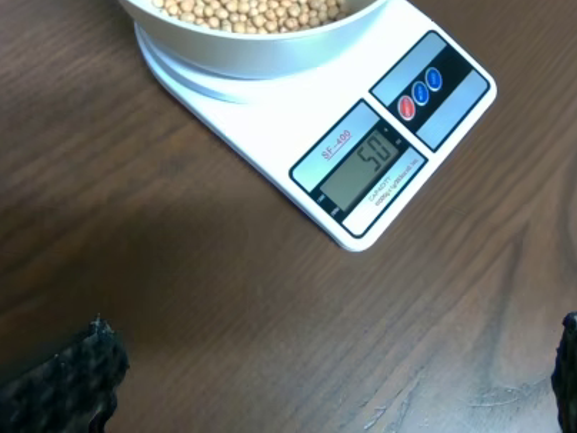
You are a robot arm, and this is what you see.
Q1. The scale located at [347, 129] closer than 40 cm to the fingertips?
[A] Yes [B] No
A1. A

